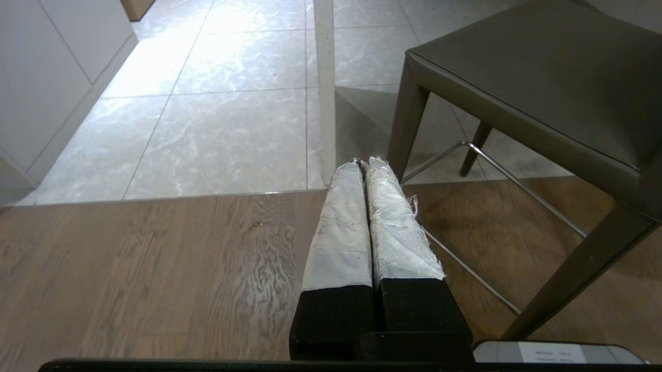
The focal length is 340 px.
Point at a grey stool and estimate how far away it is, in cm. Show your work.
Location: (550, 68)
Edge pixels: (475, 23), (625, 253)
Apparent span = sqrt((625 - 475)**2 + (253 - 23)**2) = 275 px
Physical span ~ 45.0 cm
Depth = focal length * physical span / apparent span = 340 * 45.0 / 275 = 55.6 cm
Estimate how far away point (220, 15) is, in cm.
200.1
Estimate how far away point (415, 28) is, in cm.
188.7
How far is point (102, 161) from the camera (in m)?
1.239
